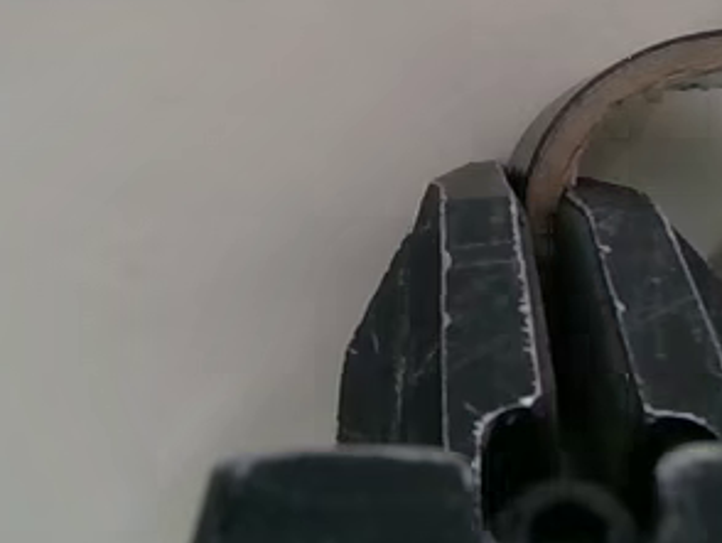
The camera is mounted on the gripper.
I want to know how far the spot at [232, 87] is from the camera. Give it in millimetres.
~111 mm
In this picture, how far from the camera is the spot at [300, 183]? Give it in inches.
~4.4 in
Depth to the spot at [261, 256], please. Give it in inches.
~4.4 in
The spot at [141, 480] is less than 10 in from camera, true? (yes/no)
yes
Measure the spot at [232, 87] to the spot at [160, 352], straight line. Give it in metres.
~0.031 m
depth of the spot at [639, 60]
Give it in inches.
~4.3 in
